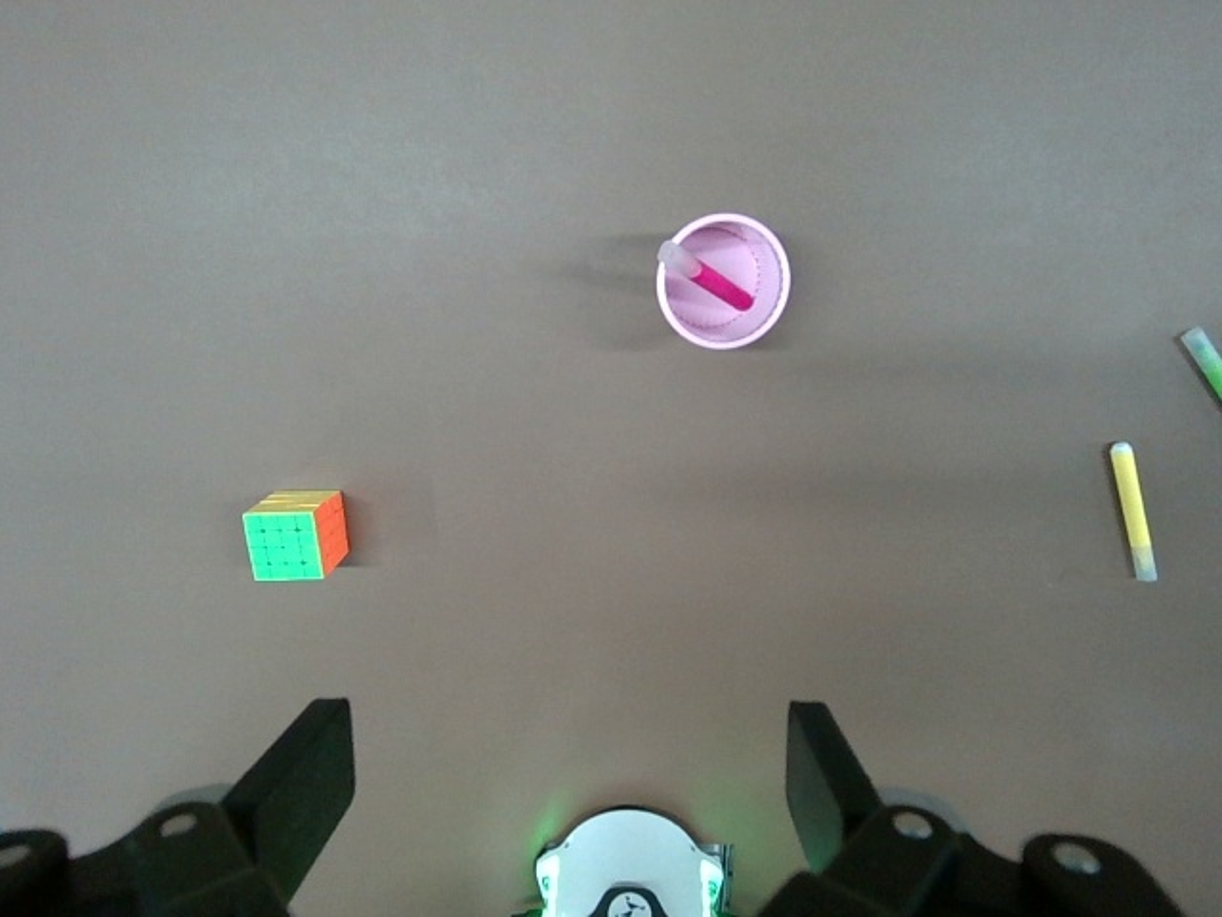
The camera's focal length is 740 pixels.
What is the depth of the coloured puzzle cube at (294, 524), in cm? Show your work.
Real size ≈ 7.6 cm
Endpoints: (290, 491), (301, 579)
Size in pixels = √((301 − 290)² + (579 − 491)²) = 89 px
Distance = focal length × real size / size in pixels = 740 × 7.6 / 89 = 63.2 cm
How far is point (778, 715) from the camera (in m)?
0.69
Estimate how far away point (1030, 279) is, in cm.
58.2
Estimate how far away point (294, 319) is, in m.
0.61
